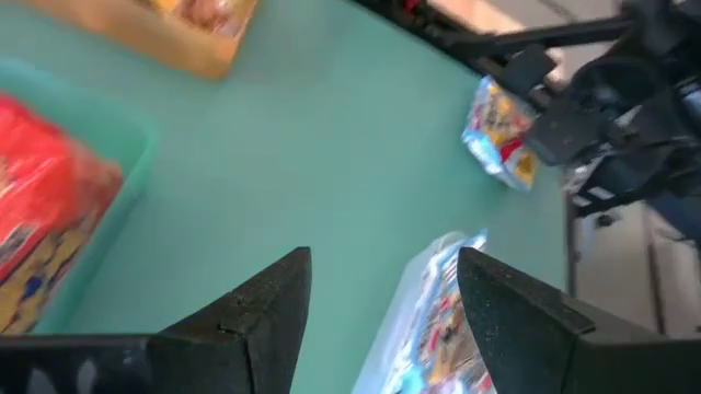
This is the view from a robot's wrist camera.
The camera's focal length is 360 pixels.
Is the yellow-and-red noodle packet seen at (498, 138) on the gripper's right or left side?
My answer: right.
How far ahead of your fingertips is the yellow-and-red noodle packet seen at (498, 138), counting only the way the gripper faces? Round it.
Approx. 36 cm.
